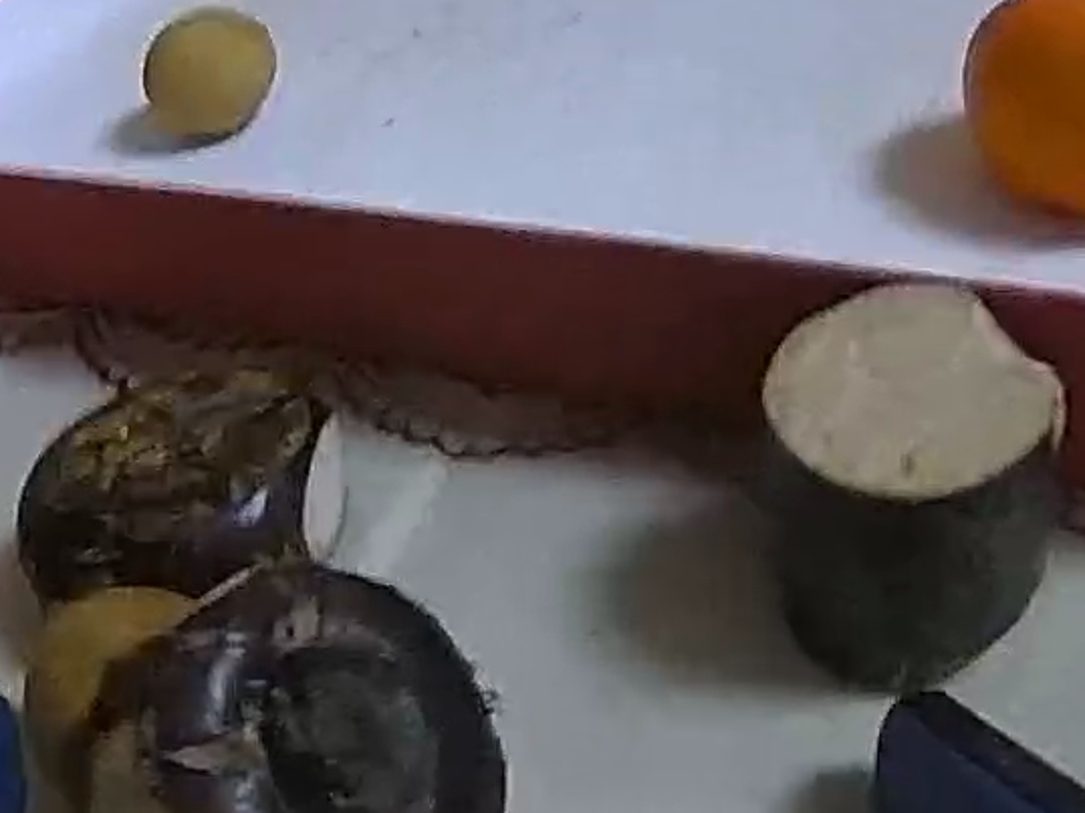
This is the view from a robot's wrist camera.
In the photo, the small beige fruit @ (208, 71) appears, relative to the red tray @ (497, 279), more to the left.
toward the small beige fruit @ (208, 71), the camera-relative depth direction for the red tray @ (497, 279): farther
The small beige fruit @ (208, 71) is the target; the vertical direction the red tray @ (497, 279) needs to travel in the image is up.
